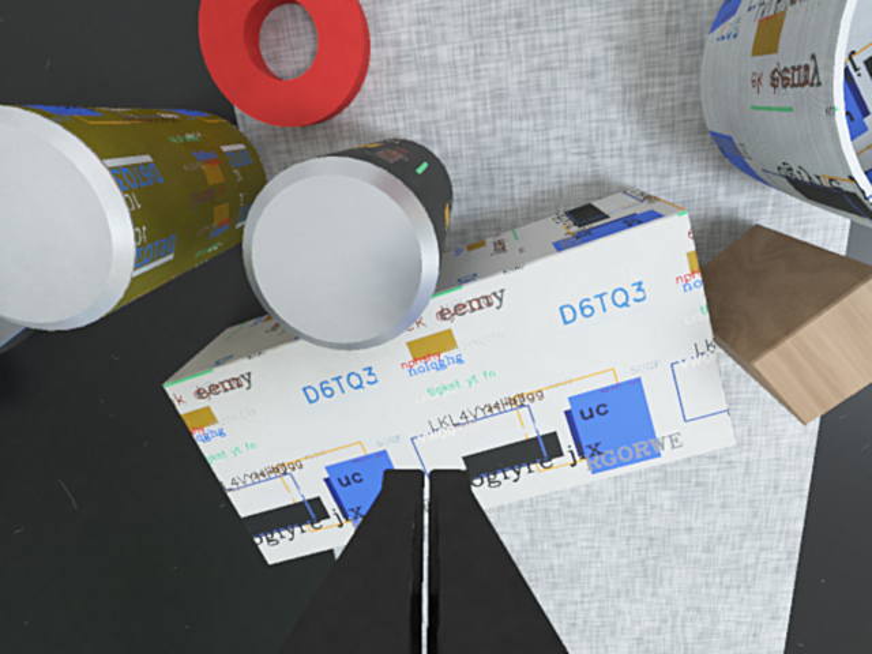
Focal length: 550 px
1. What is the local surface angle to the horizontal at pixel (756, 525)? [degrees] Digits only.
0
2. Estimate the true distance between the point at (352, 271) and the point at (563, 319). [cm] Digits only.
10.1
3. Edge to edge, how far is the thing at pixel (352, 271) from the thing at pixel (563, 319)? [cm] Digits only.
0.8
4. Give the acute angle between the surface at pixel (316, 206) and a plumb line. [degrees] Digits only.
90
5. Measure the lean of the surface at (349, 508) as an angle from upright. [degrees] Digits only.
90
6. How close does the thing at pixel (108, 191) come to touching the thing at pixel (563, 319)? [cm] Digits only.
4.0
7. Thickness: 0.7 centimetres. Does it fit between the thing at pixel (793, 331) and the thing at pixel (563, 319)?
Nope
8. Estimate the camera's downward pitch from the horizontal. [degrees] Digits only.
69
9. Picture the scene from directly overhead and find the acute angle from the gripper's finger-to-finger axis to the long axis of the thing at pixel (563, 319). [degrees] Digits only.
21
